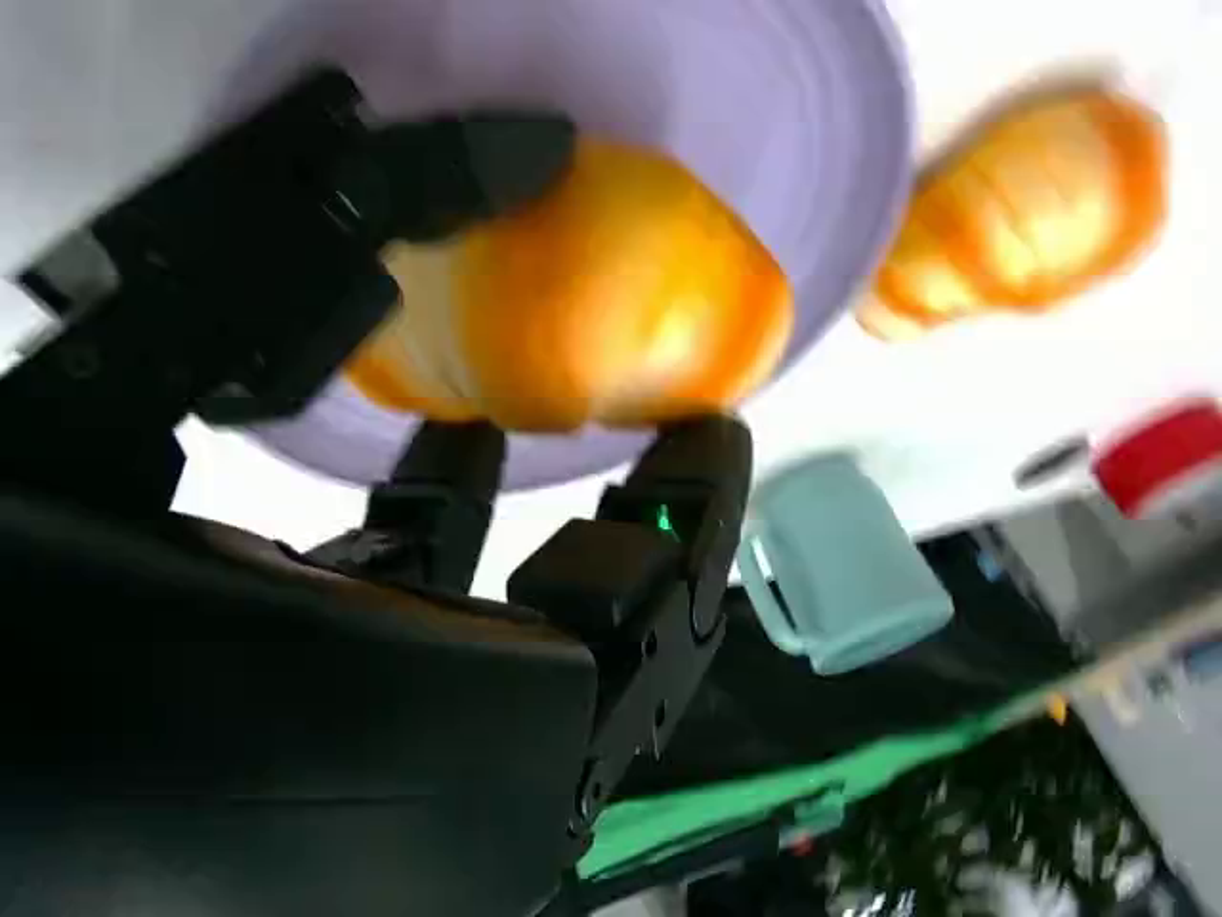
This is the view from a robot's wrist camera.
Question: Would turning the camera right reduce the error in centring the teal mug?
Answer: yes

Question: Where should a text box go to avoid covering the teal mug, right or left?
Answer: left

